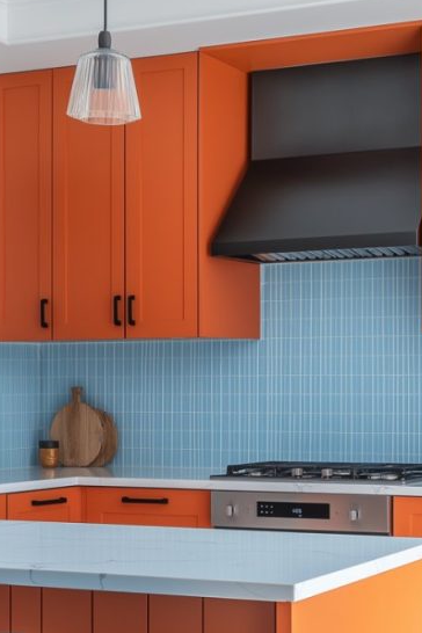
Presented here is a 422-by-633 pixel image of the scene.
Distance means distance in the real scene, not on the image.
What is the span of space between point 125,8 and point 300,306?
138 centimetres

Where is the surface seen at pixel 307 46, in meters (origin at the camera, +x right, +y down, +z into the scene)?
(0.36, -1.00, 4.74)

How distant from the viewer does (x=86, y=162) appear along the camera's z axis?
16.9 feet

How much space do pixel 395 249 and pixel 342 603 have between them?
2.70 meters

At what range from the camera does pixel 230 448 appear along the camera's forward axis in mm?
5322

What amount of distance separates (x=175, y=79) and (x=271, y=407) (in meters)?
1.38

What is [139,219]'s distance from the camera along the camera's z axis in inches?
199

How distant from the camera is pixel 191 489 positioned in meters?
4.65

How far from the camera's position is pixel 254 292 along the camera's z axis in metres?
5.27

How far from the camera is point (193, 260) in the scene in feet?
16.1

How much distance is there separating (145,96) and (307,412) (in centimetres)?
142

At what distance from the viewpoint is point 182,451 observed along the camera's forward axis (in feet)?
17.8

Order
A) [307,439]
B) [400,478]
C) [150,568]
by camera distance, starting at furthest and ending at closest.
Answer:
[307,439]
[400,478]
[150,568]

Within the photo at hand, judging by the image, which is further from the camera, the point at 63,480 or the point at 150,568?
the point at 63,480

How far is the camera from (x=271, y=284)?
17.3ft

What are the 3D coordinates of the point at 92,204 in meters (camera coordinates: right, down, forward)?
(-0.48, -0.45, 5.14)

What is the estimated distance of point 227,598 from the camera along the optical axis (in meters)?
2.08

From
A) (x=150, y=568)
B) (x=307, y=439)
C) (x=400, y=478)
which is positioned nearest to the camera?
(x=150, y=568)

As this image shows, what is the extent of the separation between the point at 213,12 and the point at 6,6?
34.6 inches

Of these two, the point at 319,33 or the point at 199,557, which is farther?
the point at 319,33

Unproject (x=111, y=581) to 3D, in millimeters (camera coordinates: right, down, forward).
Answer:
(-160, 427, 2038)

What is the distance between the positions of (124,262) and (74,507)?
983mm
